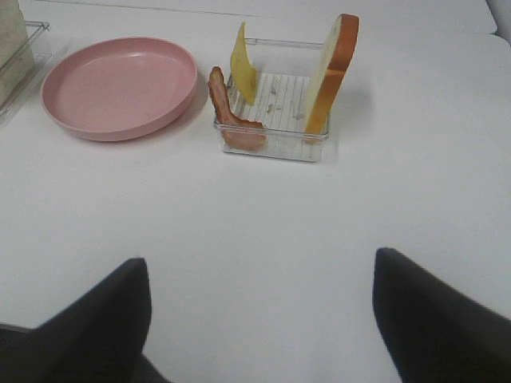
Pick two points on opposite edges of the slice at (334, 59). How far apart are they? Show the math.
Real span ~ 13.2 cm
Edge pixels: (307, 131), (351, 15)
Span in pixels = sqrt((351 - 307)**2 + (131 - 15)**2) = 124 px
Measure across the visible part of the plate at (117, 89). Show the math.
Real span ~ 19.7 cm
Edge pixels: (41, 100), (196, 78)
Span in pixels = sqrt((196 - 41)**2 + (100 - 78)**2) = 157 px
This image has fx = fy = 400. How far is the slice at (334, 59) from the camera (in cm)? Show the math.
Depth = focal length * real span / span in pixels = 400 * 13.2 / 124 = 42.6 cm
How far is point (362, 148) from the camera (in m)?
0.492
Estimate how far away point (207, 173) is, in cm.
46.9
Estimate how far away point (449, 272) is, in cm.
38.4
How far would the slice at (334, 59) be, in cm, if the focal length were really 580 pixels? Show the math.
Depth = focal length * real span / span in pixels = 580 * 13.2 / 124 = 61.7 cm
